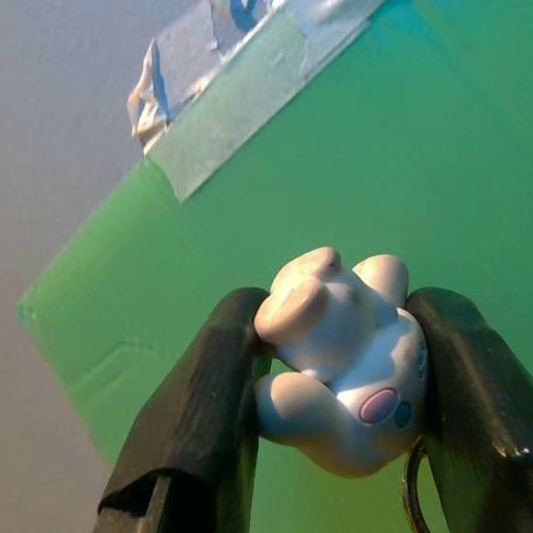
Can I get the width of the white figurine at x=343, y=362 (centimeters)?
Roughly 2.5 cm.
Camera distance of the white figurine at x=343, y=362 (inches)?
I'd say 3.0 in.
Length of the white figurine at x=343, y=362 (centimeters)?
I'd guess 3.6 cm.
